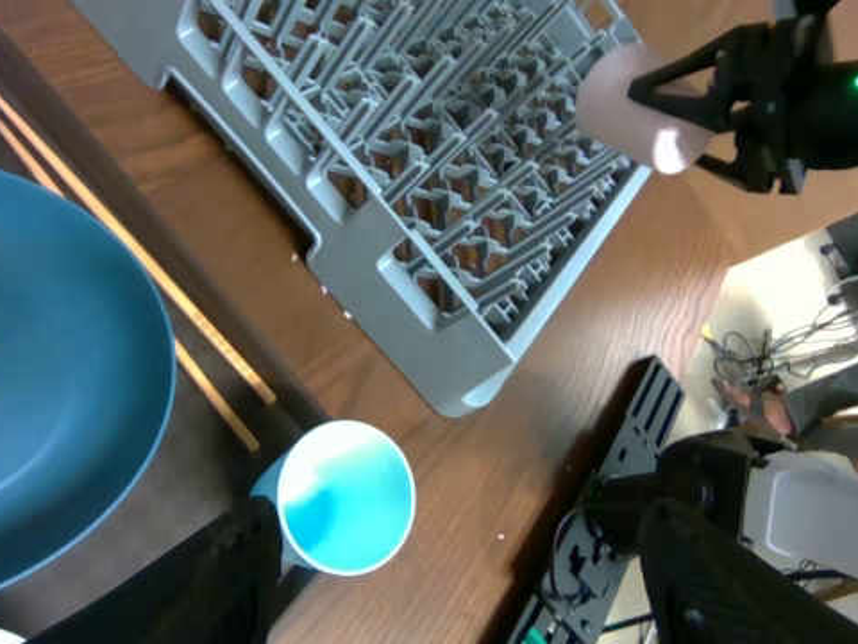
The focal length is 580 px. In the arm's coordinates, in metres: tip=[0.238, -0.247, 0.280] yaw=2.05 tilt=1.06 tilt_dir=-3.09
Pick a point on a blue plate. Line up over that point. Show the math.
Blue plate: at (18, 283)
Where the gripper would land: (138, 582)
Offset right in the picture ≈ -0.093 m
Offset up in the picture ≈ 0.143 m
Picture right, in the arm's axes = (cos(yaw), sin(yaw)) = (cos(2.05), sin(2.05)) = (-0.461, 0.887)
Picture up, in the arm's axes = (-sin(yaw), cos(yaw)) = (-0.887, -0.461)
Move = offset right · picture right + offset up · picture up = -0.093 · (-0.461, 0.887) + 0.143 · (-0.887, -0.461) = (-0.084, -0.148) m
Target = tip + move = (0.238, -0.247) + (-0.084, -0.148) = (0.154, -0.395) m
Distance to move = √((-0.084)² + (-0.148)²) = 0.170 m
Lined up to begin with (within 0.02 m)? 0.170 ≥ 0.02, so no
